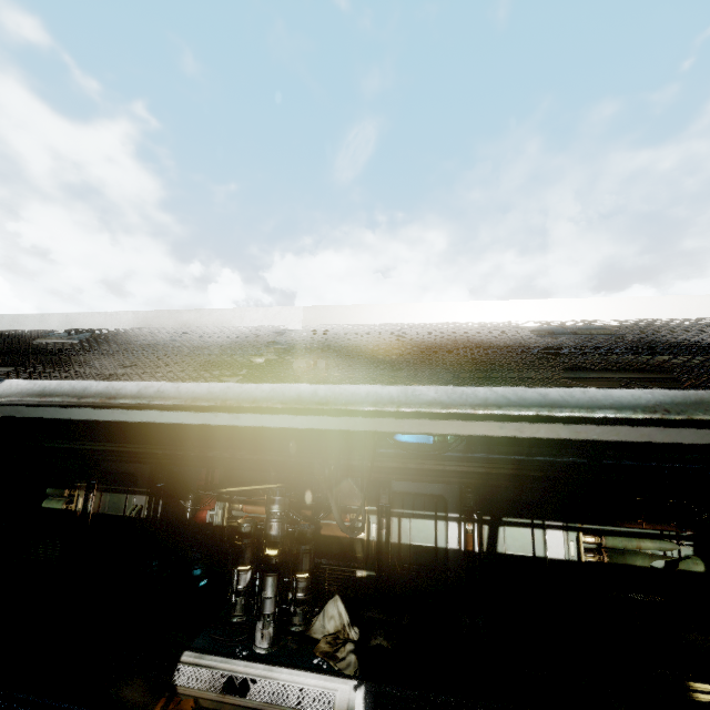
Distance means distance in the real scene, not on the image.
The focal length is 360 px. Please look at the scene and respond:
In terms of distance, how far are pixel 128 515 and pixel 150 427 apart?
9.34 ft

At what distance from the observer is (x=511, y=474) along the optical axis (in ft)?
19.7

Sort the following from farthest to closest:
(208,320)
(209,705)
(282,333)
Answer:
(209,705), (208,320), (282,333)

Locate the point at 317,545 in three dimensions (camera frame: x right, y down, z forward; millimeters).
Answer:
(-788, 4034, 7527)

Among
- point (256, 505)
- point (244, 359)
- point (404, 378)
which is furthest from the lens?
point (256, 505)

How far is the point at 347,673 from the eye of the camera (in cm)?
533

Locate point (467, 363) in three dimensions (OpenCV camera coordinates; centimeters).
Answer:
(57, 4, 181)

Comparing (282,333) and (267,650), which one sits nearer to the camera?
(282,333)

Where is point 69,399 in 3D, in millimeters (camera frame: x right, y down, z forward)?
(-568, 89, 706)

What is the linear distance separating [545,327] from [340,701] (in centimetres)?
596

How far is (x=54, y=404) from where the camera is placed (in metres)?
0.70

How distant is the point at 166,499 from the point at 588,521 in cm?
939

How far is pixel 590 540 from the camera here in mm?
6582

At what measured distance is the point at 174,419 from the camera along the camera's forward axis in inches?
25.6

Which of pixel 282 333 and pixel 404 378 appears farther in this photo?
pixel 282 333

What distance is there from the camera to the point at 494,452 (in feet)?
26.3

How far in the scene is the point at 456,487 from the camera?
7.18 metres

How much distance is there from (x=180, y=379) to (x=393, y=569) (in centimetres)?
687

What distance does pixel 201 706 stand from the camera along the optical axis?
16.9 ft

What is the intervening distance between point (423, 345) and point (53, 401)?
66.6 inches

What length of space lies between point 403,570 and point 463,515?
1646 millimetres

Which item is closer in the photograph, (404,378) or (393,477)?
(404,378)

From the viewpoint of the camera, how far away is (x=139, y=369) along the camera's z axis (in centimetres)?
206
